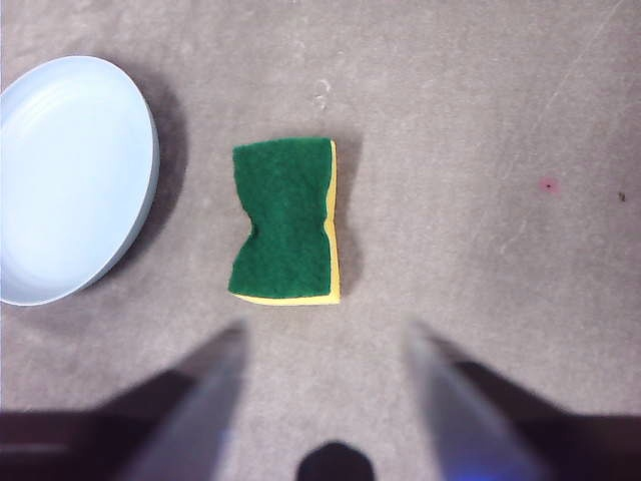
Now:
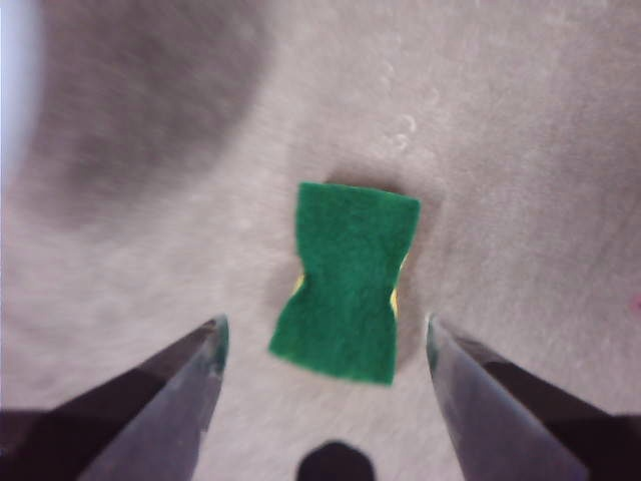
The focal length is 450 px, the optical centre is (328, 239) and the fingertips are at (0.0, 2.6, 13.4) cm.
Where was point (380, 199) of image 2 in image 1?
[296, 145]
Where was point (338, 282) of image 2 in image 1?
[273, 219]
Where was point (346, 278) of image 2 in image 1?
[279, 214]
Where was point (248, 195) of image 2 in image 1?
[205, 178]
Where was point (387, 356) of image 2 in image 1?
[322, 269]
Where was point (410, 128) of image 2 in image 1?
[326, 89]
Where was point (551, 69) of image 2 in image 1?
[434, 9]
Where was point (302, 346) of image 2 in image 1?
[254, 278]
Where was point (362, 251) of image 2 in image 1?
[288, 189]
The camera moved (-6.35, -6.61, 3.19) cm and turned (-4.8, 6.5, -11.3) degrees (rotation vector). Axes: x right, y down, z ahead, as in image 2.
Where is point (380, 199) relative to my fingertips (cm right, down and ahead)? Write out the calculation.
Match in image 1: (296, 145)
Lens distortion: small
With the camera's turn undone = (296, 145) rotated by (4.8, -6.5, 11.3) degrees = (267, 94)
Disparity in x = 267 - 380 = -113 px
Pixels from centre = 267 - 328 = -61 px
Depth = (focal length * move right - pixels from centre * move ahead) / disparity = (450 * (-6.35) - (-61) * 3.19) / (-113) = (-2857.5 - (-194.59)) / (-113) = -2662.91 / (-113) = 23.6 cm
Right of the camera = (x - centre x) * depth / focal length = (380 - 328) * 23.6 / 450 = 2.7 cm
Down from the camera = (y - centre y) * depth / focal length = (199 - 239) * 23.6 / 450 = -2.1 cm
Offset = (right, down, depth) - fingertips = (2.7, -2.1, 23.6) - (0.0, 2.6, 13.4) = (2.7, -4.7, 10.2) cm
If I closed now, would that point be between the fingertips? no
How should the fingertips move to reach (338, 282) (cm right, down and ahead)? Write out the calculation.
Match in image 1: (273, 219)
Lens distortion: small
With the camera's turn undone = (273, 219) rotated by (4.8, -6.5, 11.3) degrees = (229, 165)
Disparity in y = 165 - 282 = -117 px
Pixels from centre = 165 - 239 = -74 px
Depth = (focal length * move down - pixels from centre * move ahead) / disparity = (450 * (-6.61) - (-74) * 3.19) / (-117) = (-2974.5 - (-236.06)) / (-117) = -2738.44 / (-117) = 23.4 cm
Right of the camera = (x - centre x) * depth / focal length = (338 - 328) * 23.4 / 450 = 0.5 cm
Down from the camera = (y - centre y) * depth / focal length = (282 - 239) * 23.4 / 450 = 2.2 cm
Offset = (right, down, depth) - fingertips = (0.5, 2.2, 23.4) - (0.0, 2.6, 13.4) = (0.5, -0.4, 10.0) cm
If I closed now, would that point be between the fingertips? no
